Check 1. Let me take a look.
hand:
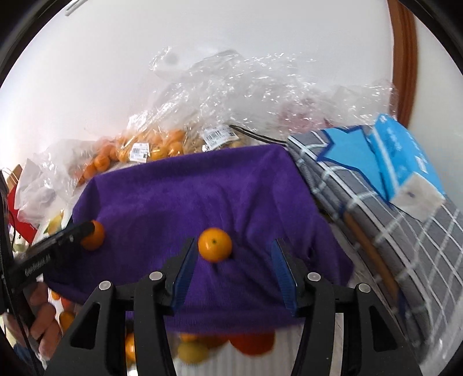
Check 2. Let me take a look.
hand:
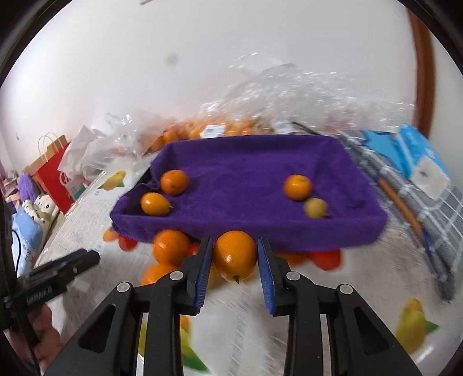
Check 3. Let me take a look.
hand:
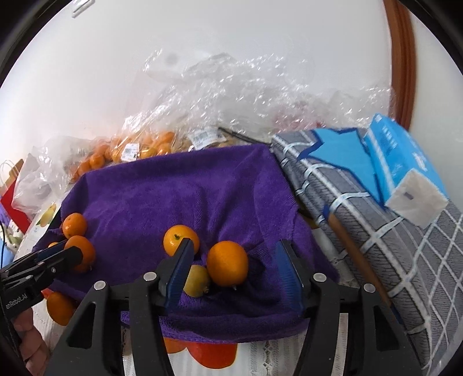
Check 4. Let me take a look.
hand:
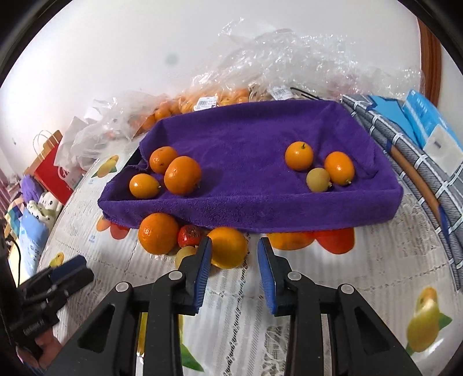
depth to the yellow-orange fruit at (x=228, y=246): 0.13 m
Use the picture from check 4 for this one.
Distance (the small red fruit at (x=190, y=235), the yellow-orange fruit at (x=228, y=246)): 0.04 m
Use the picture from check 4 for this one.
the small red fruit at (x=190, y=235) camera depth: 0.15 m
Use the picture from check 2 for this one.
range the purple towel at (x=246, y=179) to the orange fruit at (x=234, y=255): 0.18 m
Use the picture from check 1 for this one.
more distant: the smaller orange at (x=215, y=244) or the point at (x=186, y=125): the point at (x=186, y=125)
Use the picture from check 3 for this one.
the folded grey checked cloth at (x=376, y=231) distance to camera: 0.10 m
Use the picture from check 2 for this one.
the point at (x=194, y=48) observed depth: 0.34 m
